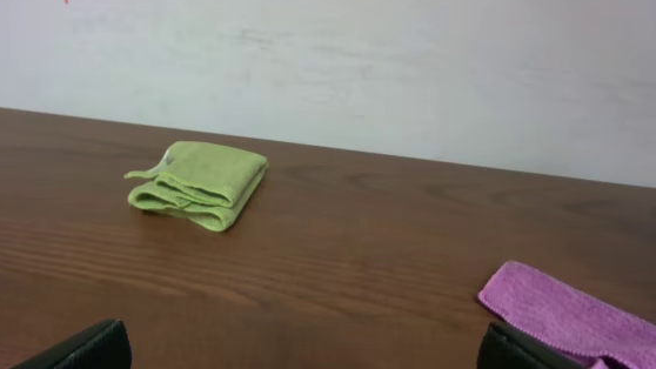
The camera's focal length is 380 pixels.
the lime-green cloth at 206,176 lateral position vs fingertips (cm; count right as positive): -10.6
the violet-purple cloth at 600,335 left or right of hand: right
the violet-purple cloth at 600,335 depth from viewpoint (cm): 33.0
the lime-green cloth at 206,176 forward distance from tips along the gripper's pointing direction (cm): 32.3
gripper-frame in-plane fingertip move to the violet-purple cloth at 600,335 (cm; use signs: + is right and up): (26.1, -17.5)
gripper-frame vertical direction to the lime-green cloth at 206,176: down
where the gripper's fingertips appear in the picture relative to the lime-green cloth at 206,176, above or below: below
